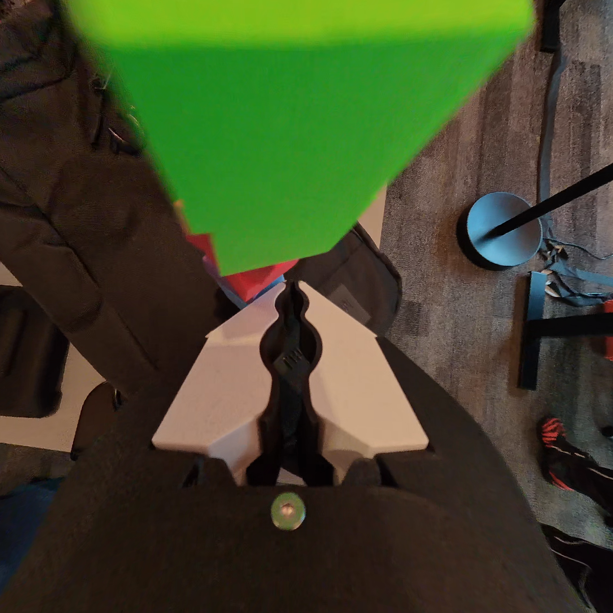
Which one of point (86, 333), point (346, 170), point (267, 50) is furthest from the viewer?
point (86, 333)

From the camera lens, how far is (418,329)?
1392 millimetres

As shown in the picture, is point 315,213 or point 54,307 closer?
point 315,213

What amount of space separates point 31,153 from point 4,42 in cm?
7.4

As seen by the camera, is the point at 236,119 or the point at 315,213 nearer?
the point at 236,119

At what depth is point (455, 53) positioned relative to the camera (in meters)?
0.034

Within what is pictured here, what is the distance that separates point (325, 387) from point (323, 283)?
0.101 metres

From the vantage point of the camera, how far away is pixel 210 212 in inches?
1.96

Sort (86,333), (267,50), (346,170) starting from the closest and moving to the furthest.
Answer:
(267,50)
(346,170)
(86,333)

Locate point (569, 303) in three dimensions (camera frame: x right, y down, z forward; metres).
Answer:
(1.290, -0.008, 1.506)

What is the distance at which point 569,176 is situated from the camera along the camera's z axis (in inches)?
62.91

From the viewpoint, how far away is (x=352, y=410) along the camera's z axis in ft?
0.235

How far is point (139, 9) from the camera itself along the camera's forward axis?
0.026 meters

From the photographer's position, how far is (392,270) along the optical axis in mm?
201

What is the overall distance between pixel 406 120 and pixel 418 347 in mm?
1450

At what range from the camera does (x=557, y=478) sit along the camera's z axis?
1.296 metres

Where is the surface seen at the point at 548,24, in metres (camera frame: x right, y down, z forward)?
(1.315, -1.537, 1.691)

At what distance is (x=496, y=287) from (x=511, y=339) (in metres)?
0.257

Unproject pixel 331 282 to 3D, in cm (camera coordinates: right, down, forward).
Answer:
(1.4, -1.3, 17.4)

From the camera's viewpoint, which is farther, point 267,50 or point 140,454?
point 140,454

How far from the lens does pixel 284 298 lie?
12.0cm

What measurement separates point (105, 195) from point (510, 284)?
1707 millimetres

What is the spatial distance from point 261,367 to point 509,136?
205.6cm
